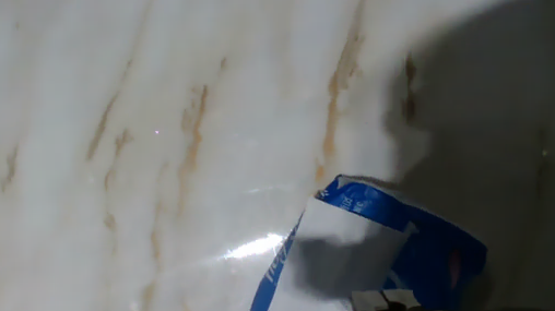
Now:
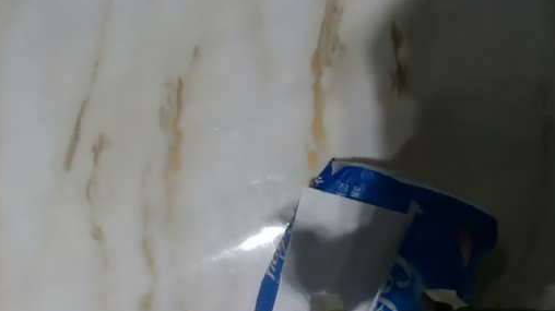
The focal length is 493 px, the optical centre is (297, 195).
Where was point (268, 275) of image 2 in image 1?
[266, 277]
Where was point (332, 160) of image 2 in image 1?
[339, 176]
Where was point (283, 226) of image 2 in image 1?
[286, 233]
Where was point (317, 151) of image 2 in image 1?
[325, 165]
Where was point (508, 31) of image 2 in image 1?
[515, 74]
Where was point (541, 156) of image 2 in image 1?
[535, 194]
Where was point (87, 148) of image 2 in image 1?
[111, 141]
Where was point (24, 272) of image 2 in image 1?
[36, 251]
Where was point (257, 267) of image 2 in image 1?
[256, 269]
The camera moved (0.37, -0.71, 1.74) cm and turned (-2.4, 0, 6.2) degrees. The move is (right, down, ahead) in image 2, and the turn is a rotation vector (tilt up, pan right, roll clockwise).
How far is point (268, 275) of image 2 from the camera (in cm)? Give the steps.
In image 1: (266, 277)
Lens distortion: small
With the camera's turn undone = (266, 277) rotated by (2.4, 0, -6.2) degrees = (274, 259)
Parallax in y = 259 − 275 = -16 px
Pixels from centre = 259 − 195 = 64 px
Depth = (focal length × move down − pixels from centre × move ahead) ÷ parallax = (493 × (-0.71) − 64 × 1.74) ÷ (-16) = (-350.03 − 111.36) ÷ (-16) = -461.39 ÷ (-16) = 28.8 cm
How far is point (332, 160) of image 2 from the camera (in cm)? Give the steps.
In image 1: (339, 176)
Lens distortion: small
With the camera's turn undone = (339, 176) rotated by (2.4, 0, -6.2) degrees = (336, 151)
Parallax in y = 151 − 160 = -9 px, too small to triangulate
Estimated depth ≈ 29.3 cm
